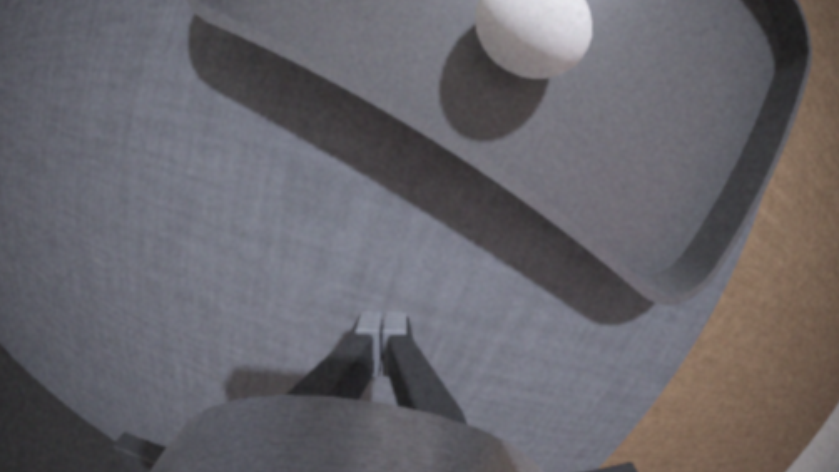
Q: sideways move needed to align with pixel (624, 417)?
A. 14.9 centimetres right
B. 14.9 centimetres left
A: A. 14.9 centimetres right
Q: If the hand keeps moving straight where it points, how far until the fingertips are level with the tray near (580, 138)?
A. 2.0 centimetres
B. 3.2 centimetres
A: A. 2.0 centimetres
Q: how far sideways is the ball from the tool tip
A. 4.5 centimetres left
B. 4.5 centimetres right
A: B. 4.5 centimetres right
